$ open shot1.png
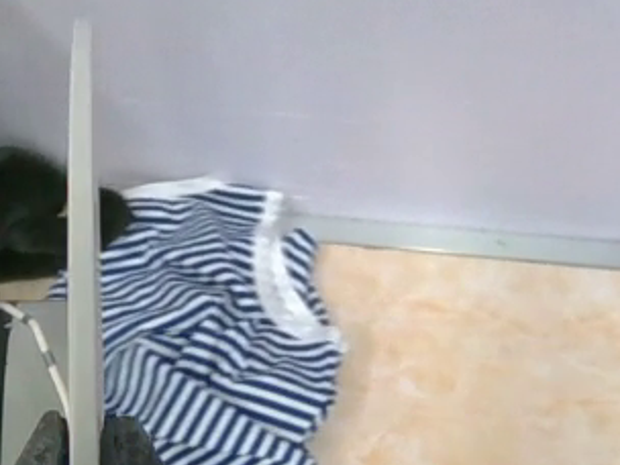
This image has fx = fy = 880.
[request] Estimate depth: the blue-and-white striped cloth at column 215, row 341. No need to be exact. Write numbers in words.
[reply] five hundred fifty-eight millimetres
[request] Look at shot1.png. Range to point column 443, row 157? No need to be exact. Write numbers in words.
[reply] six hundred thirty-seven millimetres
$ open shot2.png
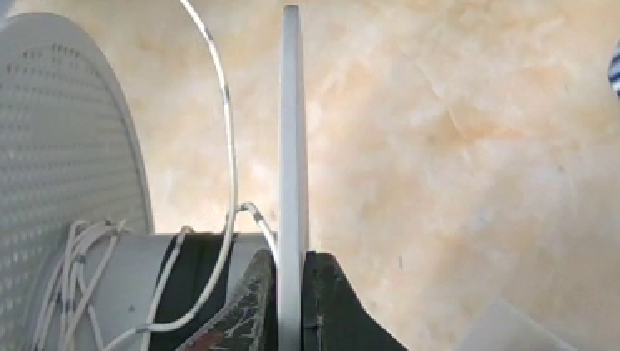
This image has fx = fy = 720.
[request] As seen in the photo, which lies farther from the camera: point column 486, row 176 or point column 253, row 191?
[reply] point column 253, row 191
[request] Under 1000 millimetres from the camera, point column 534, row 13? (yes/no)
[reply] yes
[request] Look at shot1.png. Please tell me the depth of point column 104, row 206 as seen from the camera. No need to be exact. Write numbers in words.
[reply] six hundred thirteen millimetres
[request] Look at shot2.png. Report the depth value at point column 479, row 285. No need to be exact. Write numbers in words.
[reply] four hundred fifteen millimetres
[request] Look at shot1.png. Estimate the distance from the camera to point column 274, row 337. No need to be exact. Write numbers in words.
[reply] five hundred eighty-one millimetres
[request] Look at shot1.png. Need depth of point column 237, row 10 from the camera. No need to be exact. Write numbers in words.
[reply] five hundred forty-one millimetres
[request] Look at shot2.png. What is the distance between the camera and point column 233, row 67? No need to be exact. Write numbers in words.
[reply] five hundred eighty-four millimetres
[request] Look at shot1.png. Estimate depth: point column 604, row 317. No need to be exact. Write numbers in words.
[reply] six hundred forty-two millimetres
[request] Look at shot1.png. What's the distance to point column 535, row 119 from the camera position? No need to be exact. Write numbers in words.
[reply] six hundred two millimetres
